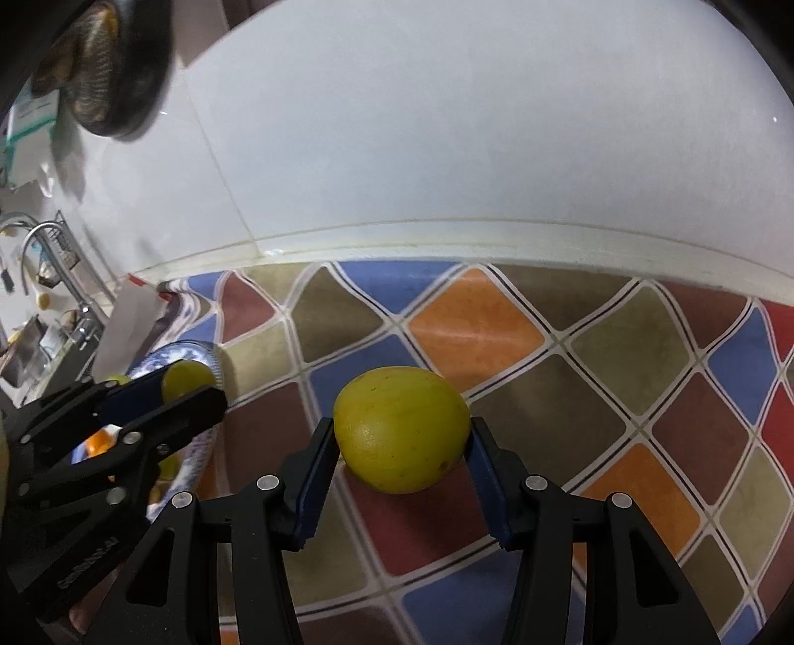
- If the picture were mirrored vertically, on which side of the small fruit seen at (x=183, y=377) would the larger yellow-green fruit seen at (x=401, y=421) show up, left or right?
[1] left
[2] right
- [2]
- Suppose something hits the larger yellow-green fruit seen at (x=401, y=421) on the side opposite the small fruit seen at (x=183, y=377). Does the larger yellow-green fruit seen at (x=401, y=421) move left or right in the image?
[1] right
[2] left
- [2]
